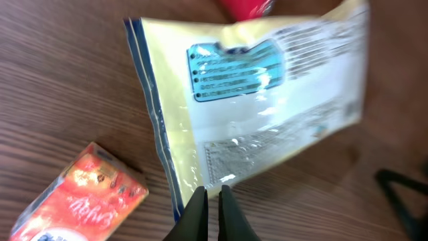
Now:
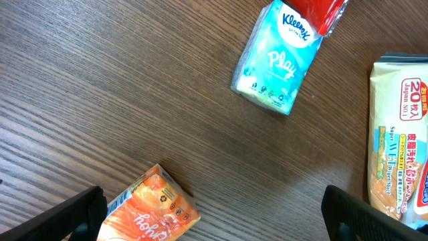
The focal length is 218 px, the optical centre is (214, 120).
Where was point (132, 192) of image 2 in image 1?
[64, 176]
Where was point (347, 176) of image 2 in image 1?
hidden
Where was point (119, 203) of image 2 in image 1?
[51, 190]
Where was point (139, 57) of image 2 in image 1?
[43, 18]
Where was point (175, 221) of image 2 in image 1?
[120, 199]
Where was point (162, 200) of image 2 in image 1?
[99, 180]
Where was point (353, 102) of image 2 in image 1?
hidden
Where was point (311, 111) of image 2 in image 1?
hidden
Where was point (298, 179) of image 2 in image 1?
hidden
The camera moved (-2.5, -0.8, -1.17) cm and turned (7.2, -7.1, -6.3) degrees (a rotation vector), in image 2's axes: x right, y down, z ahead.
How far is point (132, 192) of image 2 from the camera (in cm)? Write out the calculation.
Match in image 1: (64, 176)
Lens distortion: small
Corrected for the turn = (64, 176) rotated by (-7.2, 7.1, 6.3) degrees = (90, 186)
Shift in x = 90 − 132 = -42 px
Pixels from centre = 90 − 214 = -124 px
Depth = (focal length × move right − pixels from centre × move ahead) ÷ shift = (218 × (-2.5) − (-124) × (-1.17)) ÷ (-42) = (-545 − 145.08) ÷ (-42) = -690.08 ÷ (-42) = 16.4 cm
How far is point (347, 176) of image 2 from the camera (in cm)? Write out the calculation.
Match in image 1: hidden, so can't triangulate
Depth ≈ 23.3 cm
